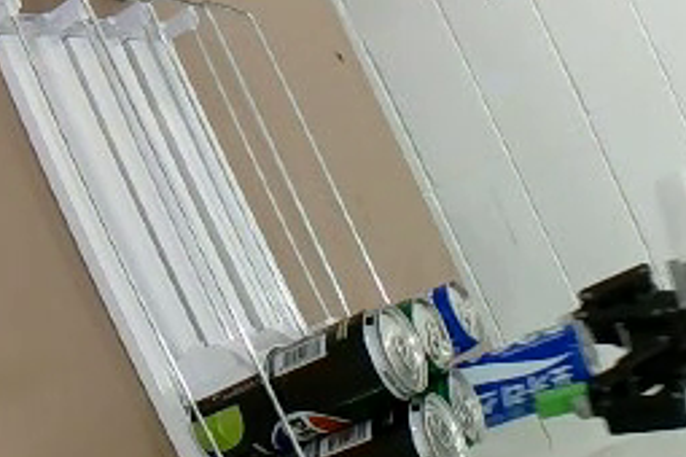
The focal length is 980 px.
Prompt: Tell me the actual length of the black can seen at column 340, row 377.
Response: Approx. 143 mm

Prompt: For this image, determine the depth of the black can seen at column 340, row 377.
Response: Approx. 526 mm

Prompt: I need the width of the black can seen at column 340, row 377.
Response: Approx. 53 mm

